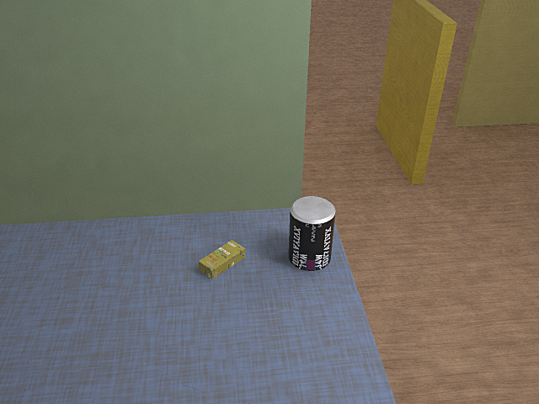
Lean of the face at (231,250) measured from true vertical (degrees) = 89
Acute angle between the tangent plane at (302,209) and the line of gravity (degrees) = 90
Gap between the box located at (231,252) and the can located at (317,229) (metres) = 0.075
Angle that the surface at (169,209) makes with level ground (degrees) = 90
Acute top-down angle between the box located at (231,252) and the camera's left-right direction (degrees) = 47
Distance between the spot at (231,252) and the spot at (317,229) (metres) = 0.161
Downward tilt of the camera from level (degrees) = 36
